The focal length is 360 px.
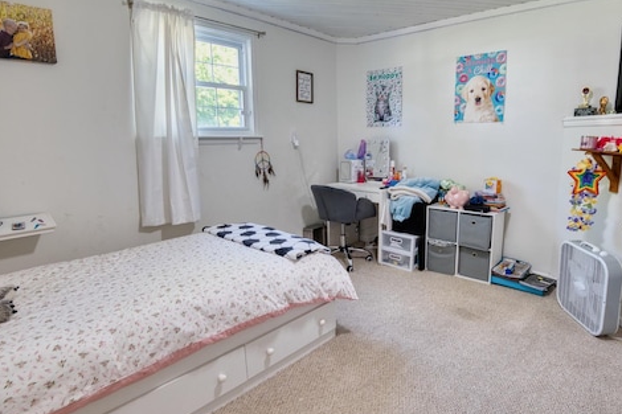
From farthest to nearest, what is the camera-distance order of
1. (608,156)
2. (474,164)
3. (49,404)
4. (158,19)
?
(474,164)
(158,19)
(608,156)
(49,404)

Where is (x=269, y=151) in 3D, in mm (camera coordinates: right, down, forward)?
(-392, -556, 3625)

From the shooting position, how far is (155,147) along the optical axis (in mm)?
2795

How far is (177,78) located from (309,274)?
1.83 meters

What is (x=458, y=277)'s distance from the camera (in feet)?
10.4

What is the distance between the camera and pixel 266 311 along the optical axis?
6.07ft

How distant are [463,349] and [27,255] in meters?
2.75

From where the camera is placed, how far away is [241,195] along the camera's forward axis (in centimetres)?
347

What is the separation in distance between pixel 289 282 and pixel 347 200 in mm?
1474

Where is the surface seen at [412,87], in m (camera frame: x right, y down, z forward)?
(1.07, -1.25, 3.64)

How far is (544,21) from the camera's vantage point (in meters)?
2.71

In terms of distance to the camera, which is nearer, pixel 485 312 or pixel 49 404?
pixel 49 404

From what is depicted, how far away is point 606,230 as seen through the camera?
2.28 m

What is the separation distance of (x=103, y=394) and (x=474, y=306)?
7.65 ft

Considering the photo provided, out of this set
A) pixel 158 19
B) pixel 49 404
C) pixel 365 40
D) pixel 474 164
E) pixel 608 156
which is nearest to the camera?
pixel 49 404

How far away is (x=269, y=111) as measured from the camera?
11.7 feet

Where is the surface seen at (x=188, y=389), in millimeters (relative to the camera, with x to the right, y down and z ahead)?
(-530, 808, 1676)

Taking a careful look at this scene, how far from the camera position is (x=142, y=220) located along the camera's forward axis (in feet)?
9.39

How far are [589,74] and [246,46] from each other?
9.49 ft

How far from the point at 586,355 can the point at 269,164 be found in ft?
9.63

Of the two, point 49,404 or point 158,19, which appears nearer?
point 49,404

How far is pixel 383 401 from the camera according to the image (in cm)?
174

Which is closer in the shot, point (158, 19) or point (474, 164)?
point (158, 19)
